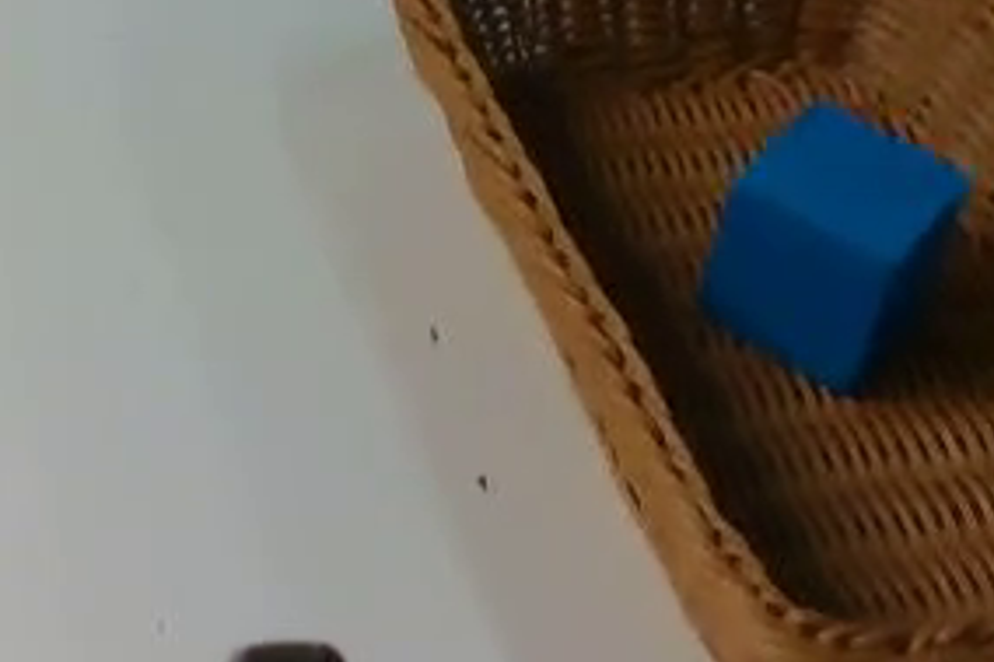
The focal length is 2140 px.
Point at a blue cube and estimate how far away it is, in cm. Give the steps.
Position in the image: (845, 208)
Opposite edges: (772, 351), (882, 132)
Span in the image = sqrt((882 - 772)^2 + (351 - 132)^2) = 245 px
Real span ≈ 6.7 cm
Depth = focal length * real span / span in the image = 2140 * 6.7 / 245 = 58.5 cm
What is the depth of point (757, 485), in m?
0.562
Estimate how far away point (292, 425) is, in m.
0.579
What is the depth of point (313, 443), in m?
0.574
